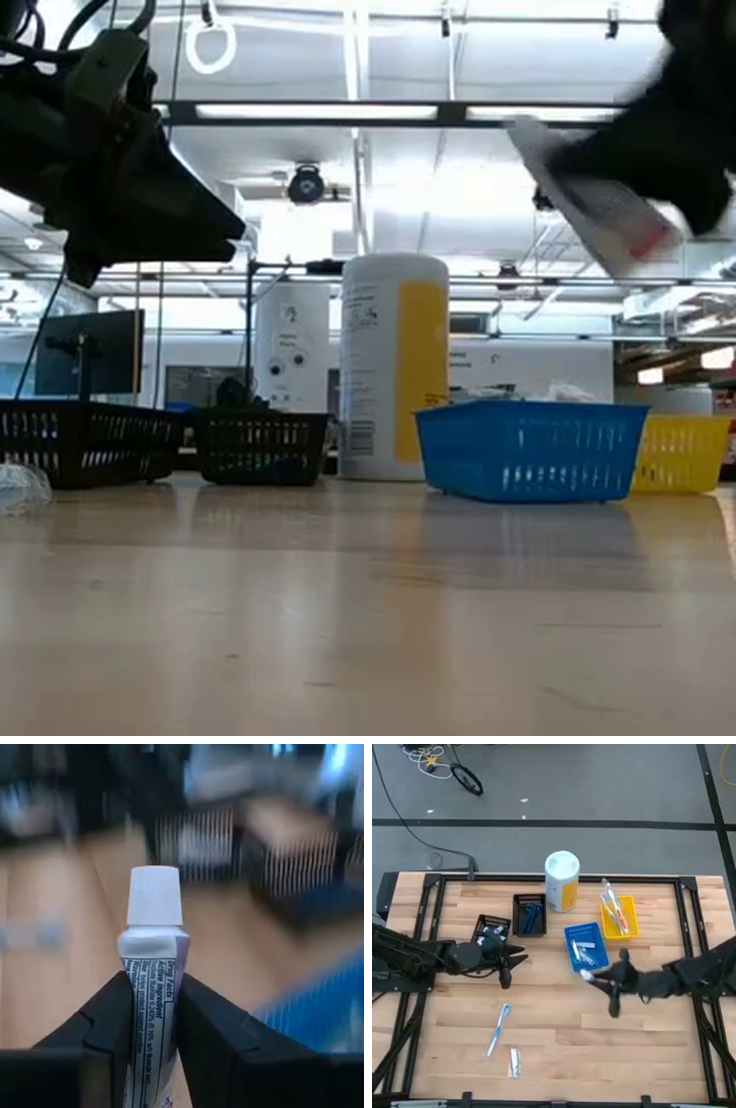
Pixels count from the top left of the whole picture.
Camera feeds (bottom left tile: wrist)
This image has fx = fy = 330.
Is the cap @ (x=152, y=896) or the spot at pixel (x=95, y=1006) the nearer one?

the spot at pixel (x=95, y=1006)

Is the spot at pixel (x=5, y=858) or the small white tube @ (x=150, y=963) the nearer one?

the small white tube @ (x=150, y=963)

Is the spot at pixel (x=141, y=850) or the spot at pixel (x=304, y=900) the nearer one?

the spot at pixel (x=304, y=900)

